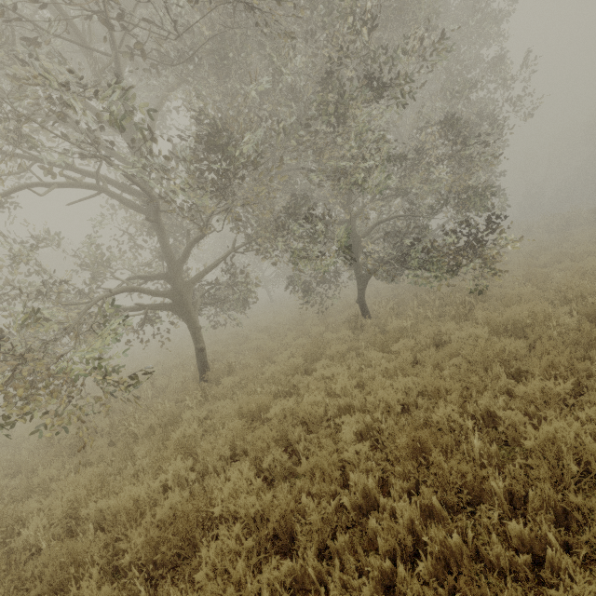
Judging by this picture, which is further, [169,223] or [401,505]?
[169,223]

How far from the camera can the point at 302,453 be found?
469 cm

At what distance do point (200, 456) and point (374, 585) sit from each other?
125 inches

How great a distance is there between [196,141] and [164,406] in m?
6.15

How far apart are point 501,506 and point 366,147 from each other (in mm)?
7180

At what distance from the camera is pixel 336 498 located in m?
3.44

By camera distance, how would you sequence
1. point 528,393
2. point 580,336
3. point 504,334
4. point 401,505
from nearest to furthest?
point 401,505 → point 528,393 → point 580,336 → point 504,334

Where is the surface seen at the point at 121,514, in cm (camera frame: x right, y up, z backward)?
(-232, -285, -392)

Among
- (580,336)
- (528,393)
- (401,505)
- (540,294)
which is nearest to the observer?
(401,505)

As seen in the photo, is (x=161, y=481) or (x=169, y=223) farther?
(x=169, y=223)

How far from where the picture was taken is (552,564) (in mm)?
2367

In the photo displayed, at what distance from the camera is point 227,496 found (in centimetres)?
355

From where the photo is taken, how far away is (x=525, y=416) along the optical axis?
12.2 feet

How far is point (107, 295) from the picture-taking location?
7676 millimetres

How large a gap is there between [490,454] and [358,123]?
6454 millimetres

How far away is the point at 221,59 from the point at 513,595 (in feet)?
33.1

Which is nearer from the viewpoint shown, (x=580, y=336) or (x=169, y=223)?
(x=580, y=336)

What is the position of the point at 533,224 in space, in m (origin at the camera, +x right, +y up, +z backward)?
(20.75, 6.45, -26.30)

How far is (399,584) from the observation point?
2441 millimetres

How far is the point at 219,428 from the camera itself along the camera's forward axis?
6.21 m

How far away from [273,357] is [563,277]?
10.1m

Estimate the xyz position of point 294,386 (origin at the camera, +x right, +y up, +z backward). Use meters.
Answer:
(-0.09, -2.35, -7.87)

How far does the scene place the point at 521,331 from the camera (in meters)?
6.60
